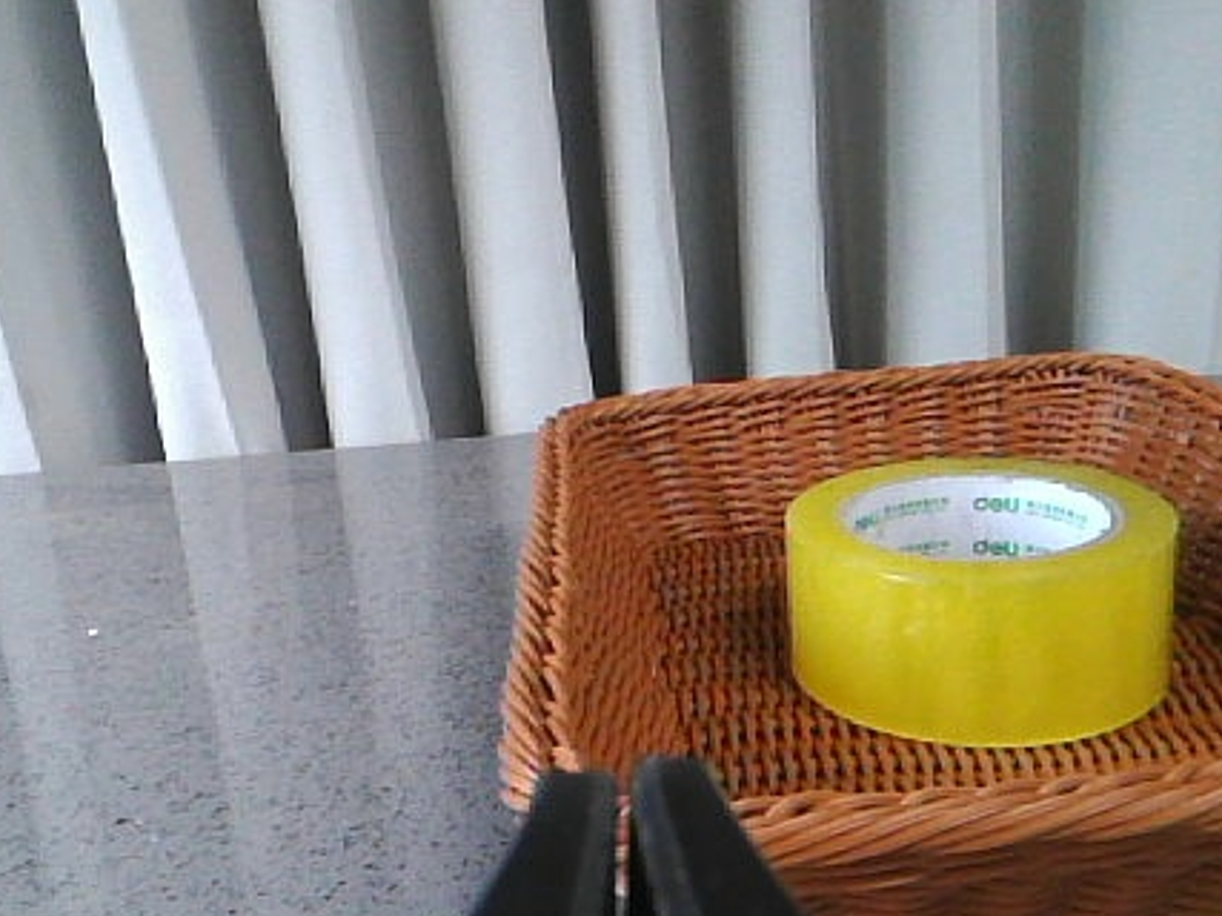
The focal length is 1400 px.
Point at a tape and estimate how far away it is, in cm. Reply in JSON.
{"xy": [980, 602], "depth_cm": 37.0}
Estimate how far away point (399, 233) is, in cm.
76.3
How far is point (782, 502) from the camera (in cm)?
56.0
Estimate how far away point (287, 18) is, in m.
0.717
